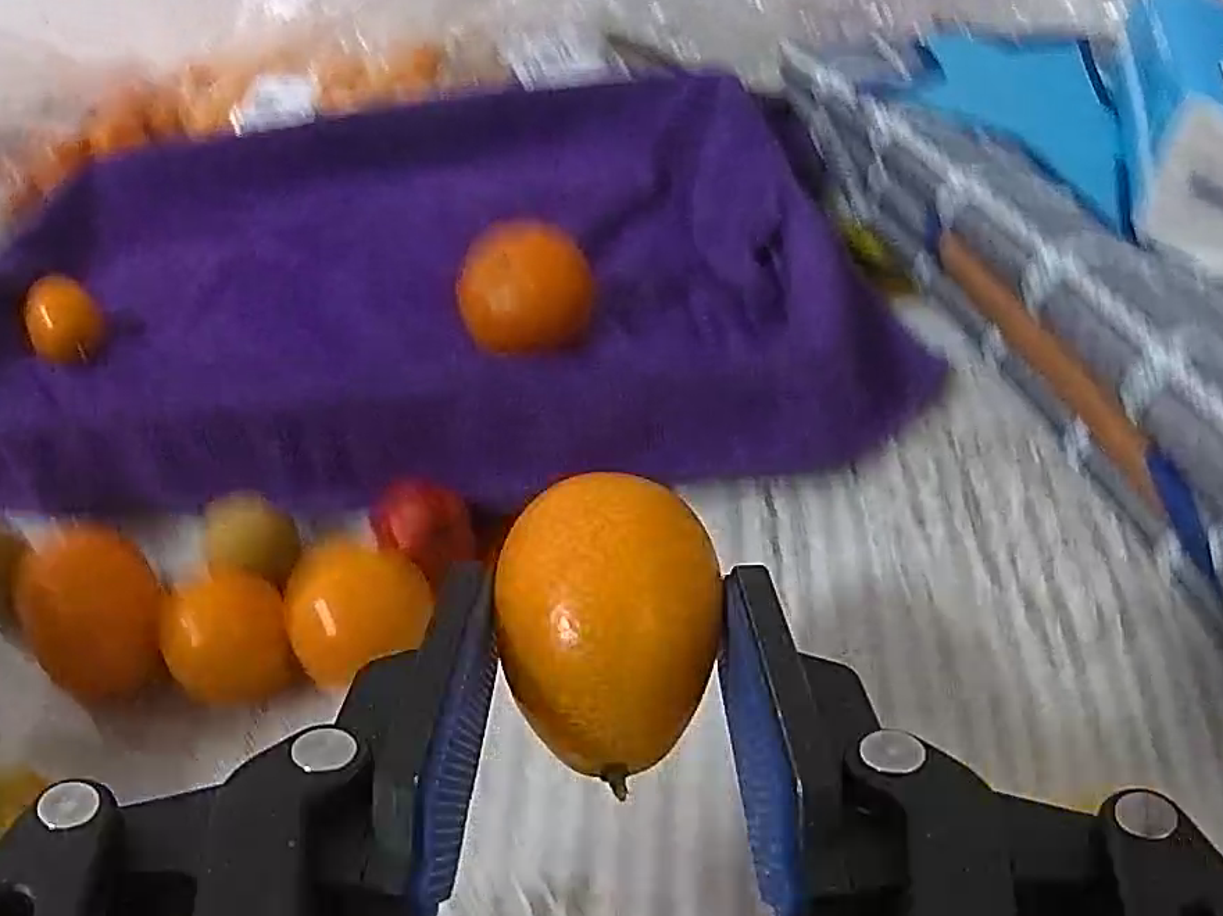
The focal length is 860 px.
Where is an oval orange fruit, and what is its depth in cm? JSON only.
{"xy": [610, 578], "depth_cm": 10.2}
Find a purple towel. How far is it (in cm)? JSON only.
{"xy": [271, 276], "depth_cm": 32.4}
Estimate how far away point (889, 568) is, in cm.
19.5
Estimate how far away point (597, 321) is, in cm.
27.1
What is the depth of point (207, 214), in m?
0.371
